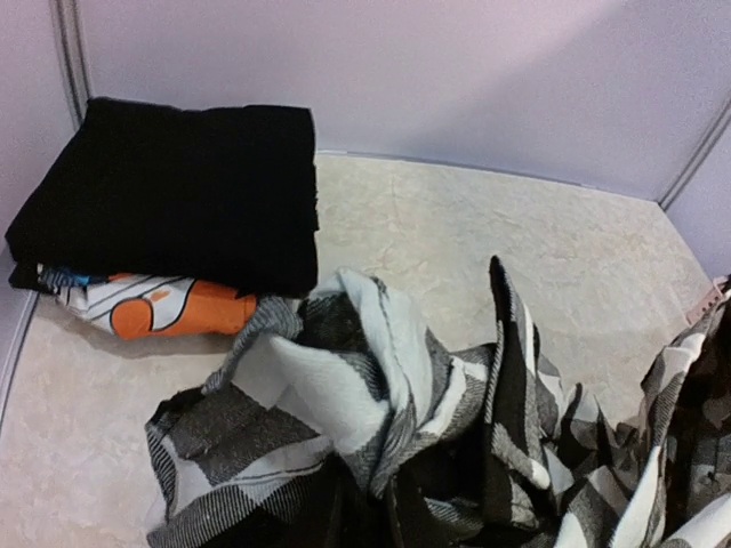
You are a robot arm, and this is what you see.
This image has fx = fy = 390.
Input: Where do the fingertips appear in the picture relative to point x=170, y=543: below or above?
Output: In the picture, the fingertips are above point x=170, y=543.
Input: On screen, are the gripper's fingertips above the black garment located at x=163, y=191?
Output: No.
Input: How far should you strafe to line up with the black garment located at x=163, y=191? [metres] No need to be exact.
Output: About 0.18 m left.
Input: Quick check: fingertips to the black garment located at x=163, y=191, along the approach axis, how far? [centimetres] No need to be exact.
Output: Around 25 cm to go.
